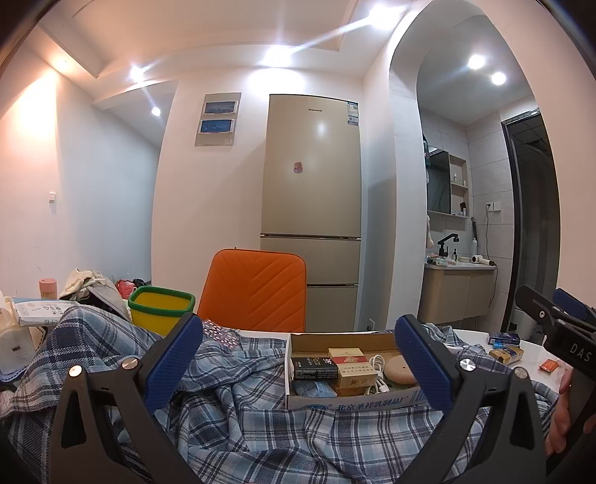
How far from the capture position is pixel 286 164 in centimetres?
111.7

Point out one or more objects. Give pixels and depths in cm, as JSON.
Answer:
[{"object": "plaid shirt", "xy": [261, 428], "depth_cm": 20.7}]

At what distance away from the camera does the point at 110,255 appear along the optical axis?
7.503 feet

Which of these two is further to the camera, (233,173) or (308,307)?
(233,173)

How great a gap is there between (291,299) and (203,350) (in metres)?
0.379

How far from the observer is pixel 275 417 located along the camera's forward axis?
0.218 metres

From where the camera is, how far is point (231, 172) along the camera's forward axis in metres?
1.584

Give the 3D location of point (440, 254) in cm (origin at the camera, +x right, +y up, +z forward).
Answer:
(124.3, -5.5, 169.7)

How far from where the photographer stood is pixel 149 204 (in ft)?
9.977

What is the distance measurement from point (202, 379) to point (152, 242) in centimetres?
167.6

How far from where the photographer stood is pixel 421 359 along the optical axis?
0.249 ft

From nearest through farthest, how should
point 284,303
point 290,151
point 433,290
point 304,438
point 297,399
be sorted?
point 304,438 → point 297,399 → point 284,303 → point 290,151 → point 433,290

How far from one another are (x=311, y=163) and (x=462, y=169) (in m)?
1.715

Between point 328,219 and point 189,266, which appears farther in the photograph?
point 189,266

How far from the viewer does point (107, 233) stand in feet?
7.245

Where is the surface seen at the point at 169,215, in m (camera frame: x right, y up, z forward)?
(-0.980, 0.256, 1.559)

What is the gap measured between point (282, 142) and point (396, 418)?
3.943 feet

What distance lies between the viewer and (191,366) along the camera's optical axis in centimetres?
25.5
